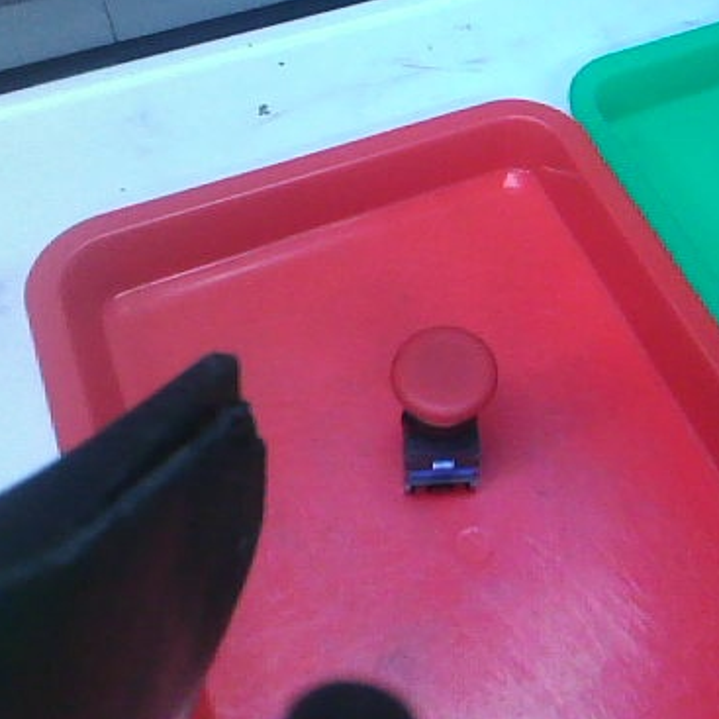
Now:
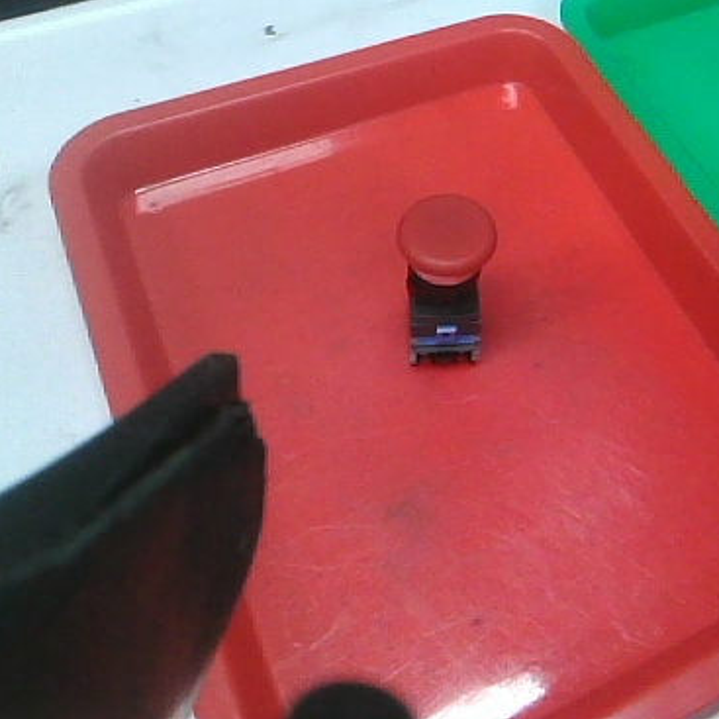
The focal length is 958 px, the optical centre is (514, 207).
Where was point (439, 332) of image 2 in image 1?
[435, 466]
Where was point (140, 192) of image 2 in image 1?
[121, 296]
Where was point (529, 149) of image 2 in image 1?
[533, 244]
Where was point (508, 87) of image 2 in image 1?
[512, 174]
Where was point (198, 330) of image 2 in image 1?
hidden
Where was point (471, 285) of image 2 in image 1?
[468, 425]
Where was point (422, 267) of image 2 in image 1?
[417, 410]
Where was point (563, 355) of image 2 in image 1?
[566, 482]
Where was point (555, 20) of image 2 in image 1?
[562, 104]
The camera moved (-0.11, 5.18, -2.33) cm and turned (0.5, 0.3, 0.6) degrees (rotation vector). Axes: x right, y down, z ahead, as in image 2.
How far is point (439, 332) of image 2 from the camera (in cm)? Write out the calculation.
In image 1: (435, 466)
Lens distortion: small
Without the rotation = (435, 466) rotated by (-0.5, -0.3, -0.6) degrees = (433, 476)
Parallax in y = 476 - 332 = 144 px
Pixels from centre = 476 - 207 = 269 px
Depth = (focal length · move down - pixels from centre · move ahead) / parallax = (958 · 5.18 - 269 · (-2.33)) / 144 = (4962.44 - (-626.77)) / 144 = 5589.21 / 144 = 38.8 cm
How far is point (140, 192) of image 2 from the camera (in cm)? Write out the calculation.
In image 1: (121, 296)
Lens distortion: small
Without the rotation = (121, 296) rotated by (-0.5, -0.3, -0.6) degrees = (116, 309)
Parallax in y = 309 - 192 = 117 px
Pixels from centre = 309 - 207 = 102 px
Depth = (focal length · move down - pixels from centre · move ahead) / parallax = (958 · 5.18 - 102 · (-2.33)) / 117 = (4962.44 - (-237.66)) / 117 = 5200.1 / 117 = 44.4 cm
